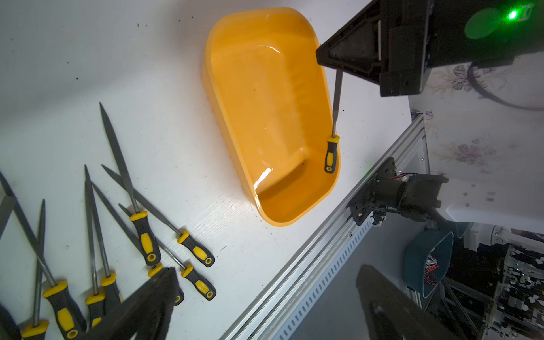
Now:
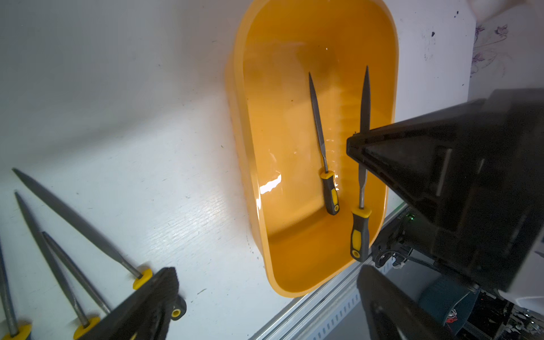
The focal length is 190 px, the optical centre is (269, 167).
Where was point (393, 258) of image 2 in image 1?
[371, 218]
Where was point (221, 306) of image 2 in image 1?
[239, 260]
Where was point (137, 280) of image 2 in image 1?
[179, 238]
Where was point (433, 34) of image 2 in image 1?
hidden
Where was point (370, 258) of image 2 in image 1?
[351, 218]
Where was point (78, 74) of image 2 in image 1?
[135, 103]
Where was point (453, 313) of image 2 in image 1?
[432, 260]
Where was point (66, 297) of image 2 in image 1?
[136, 252]
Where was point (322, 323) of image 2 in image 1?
[321, 275]
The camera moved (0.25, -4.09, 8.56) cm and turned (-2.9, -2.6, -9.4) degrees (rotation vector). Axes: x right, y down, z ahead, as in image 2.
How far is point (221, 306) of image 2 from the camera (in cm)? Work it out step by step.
Same point in image 1: (239, 260)
Lens distortion: small, but non-square pixels can throw off triangulation
Depth by eye ≈ 22.9 cm
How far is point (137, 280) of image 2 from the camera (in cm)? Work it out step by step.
Same point in image 1: (179, 238)
Lens distortion: small, but non-square pixels can throw off triangulation
Depth by eye ≈ 17.0 cm
